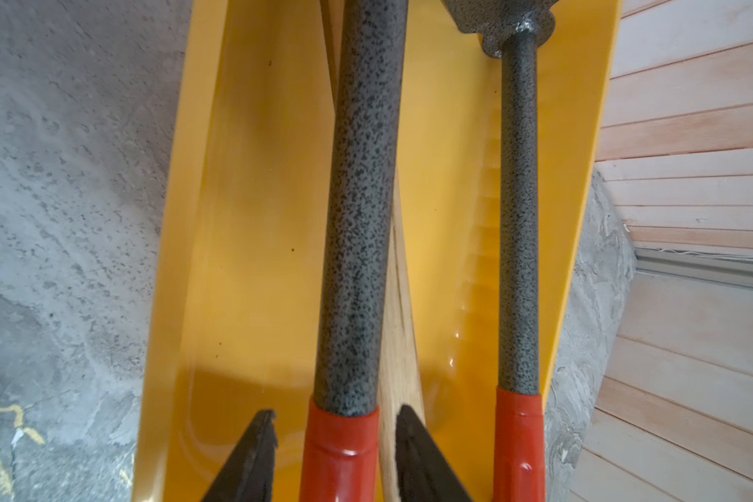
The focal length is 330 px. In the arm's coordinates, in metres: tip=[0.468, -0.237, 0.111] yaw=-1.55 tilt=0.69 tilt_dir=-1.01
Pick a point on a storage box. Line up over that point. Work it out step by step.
Storage box: pixel (260, 189)
Where the gripper would land: (319, 406)
Error right in the image ≈ 0.015 m (as if seen from straight overhead; perspective puts the point's pixel left of the landing spot)
Error up in the image ≈ 0.063 m
Image right, in the arm's axes = (cos(yaw), sin(yaw)) = (cos(-1.55), sin(-1.55)) = (0.021, -1.000)
Image up, in the arm's axes = (-sin(yaw), cos(yaw)) = (1.000, 0.021)
Move = error right × image right + error up × image up = 0.015 × (0.021, -1.000) + 0.063 × (1.000, 0.021) = (0.063, -0.014) m
Target = tip + move = (0.468, -0.237) + (0.063, -0.014) = (0.531, -0.251) m
Length of the move = √(0.063² + (-0.014)²) = 0.065 m
Lined up before the move (within 0.02 m)? 0.065 ≥ 0.02, so no
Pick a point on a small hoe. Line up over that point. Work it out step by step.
Small hoe: pixel (356, 189)
Where the gripper would land: (319, 406)
Error right in the image ≈ 0.014 m
Error up in the image ≈ 0.063 m
Image right, in the arm's axes = (cos(yaw), sin(yaw)) = (cos(-1.55), sin(-1.55)) = (0.021, -1.000)
Image up, in the arm's axes = (-sin(yaw), cos(yaw)) = (1.000, 0.021)
Move = error right × image right + error up × image up = 0.014 × (0.021, -1.000) + 0.063 × (1.000, 0.021) = (0.063, -0.013) m
Target = tip + move = (0.468, -0.237) + (0.063, -0.013) = (0.531, -0.250) m
Length of the move = √(0.063² + (-0.013)²) = 0.064 m
Lined up before the move (within 0.02 m)? 0.064 ≥ 0.02, so no
